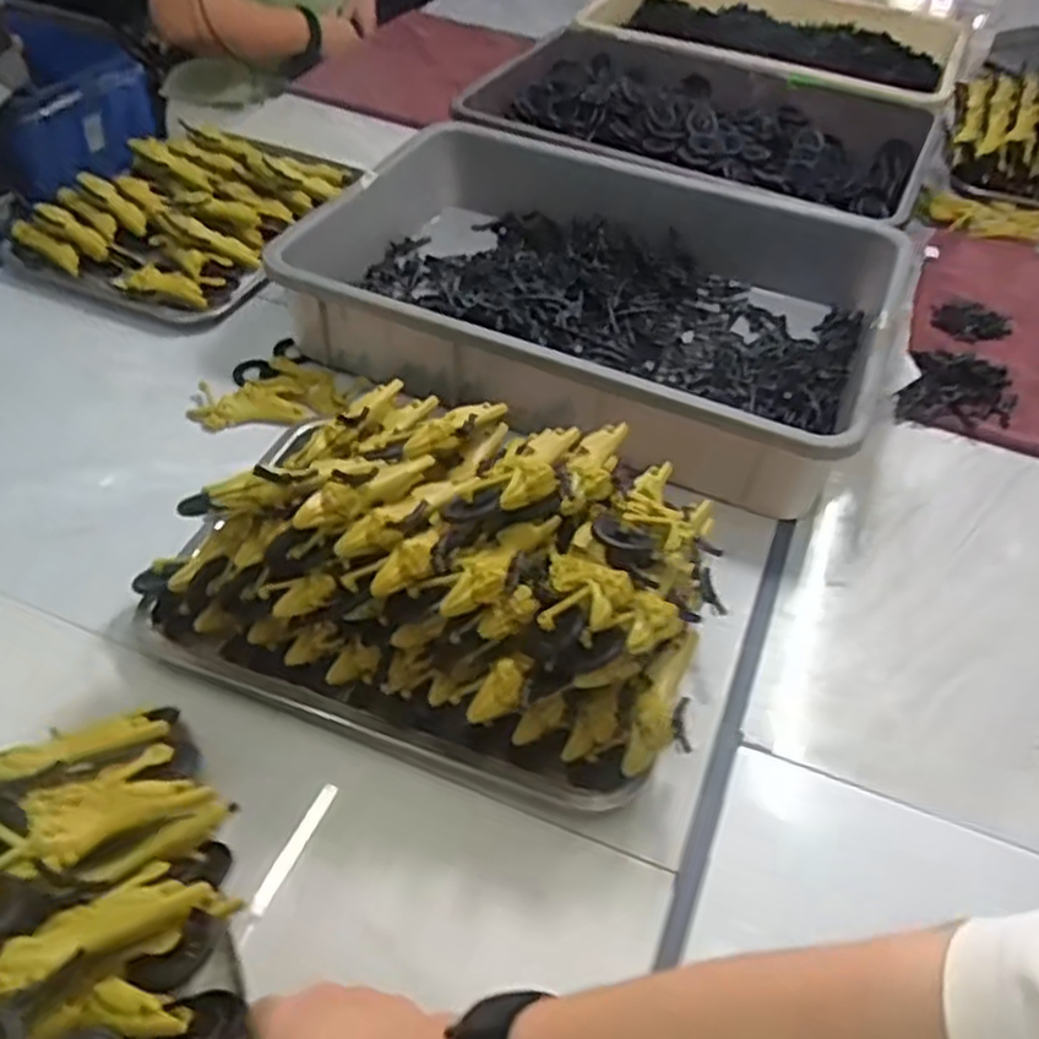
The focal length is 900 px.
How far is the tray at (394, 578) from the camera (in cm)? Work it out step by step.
Endpoints: (144, 570), (688, 751)
Real size ≈ 37.6 cm
Size in the image = √((688 − 144)² + (751 − 570)²) = 573 px
Depth = focal length × real size / size in the image = 900 × 37.6 / 573 = 59.1 cm
